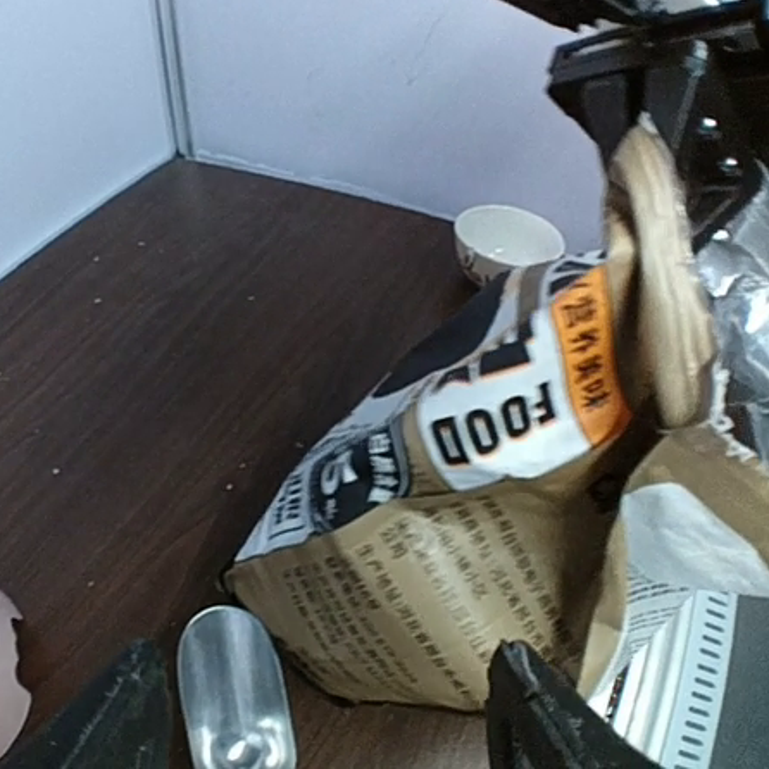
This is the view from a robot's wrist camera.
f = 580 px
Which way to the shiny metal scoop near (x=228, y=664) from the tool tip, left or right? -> left
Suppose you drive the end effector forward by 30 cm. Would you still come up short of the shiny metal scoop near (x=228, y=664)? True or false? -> False.
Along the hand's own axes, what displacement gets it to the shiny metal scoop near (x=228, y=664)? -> 5.4 cm left, 18.0 cm down, 13.6 cm forward.
